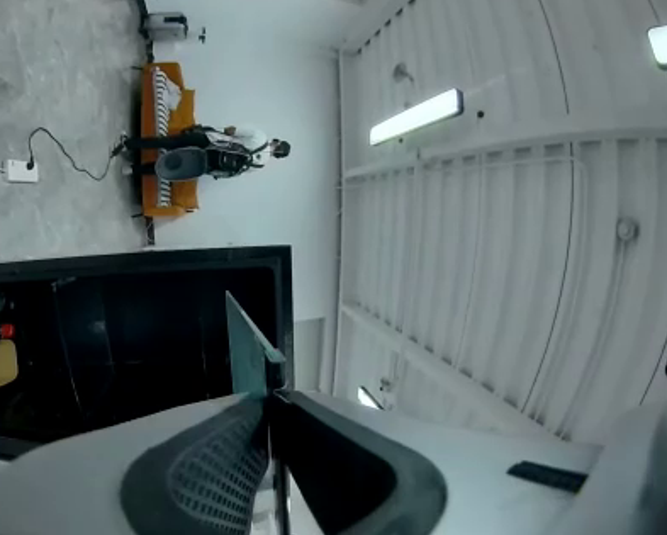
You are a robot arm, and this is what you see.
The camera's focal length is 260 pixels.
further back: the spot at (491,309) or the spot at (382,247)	The spot at (382,247).
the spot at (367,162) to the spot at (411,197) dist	3.1 ft.
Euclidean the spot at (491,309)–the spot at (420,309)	2.7 ft.
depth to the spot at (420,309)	8.8 ft.
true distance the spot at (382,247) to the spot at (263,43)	10.3 ft.
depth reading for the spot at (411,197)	8.8 ft.
